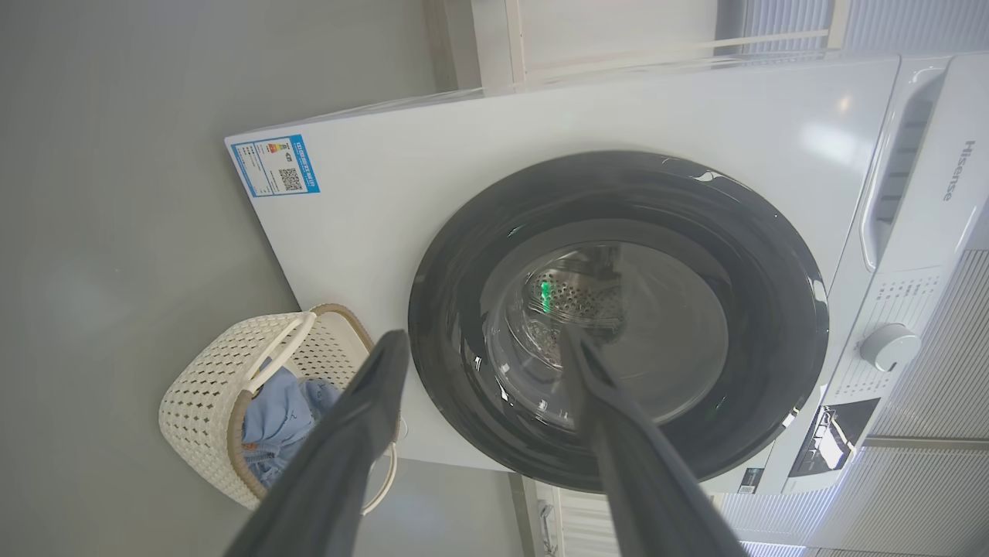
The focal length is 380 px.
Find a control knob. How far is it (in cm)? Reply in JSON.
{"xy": [888, 346], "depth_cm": 38.1}
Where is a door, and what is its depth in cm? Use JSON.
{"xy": [657, 349], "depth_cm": 48.3}
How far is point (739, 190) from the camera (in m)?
0.321
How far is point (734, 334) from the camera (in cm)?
42.0
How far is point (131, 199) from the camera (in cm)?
36.3
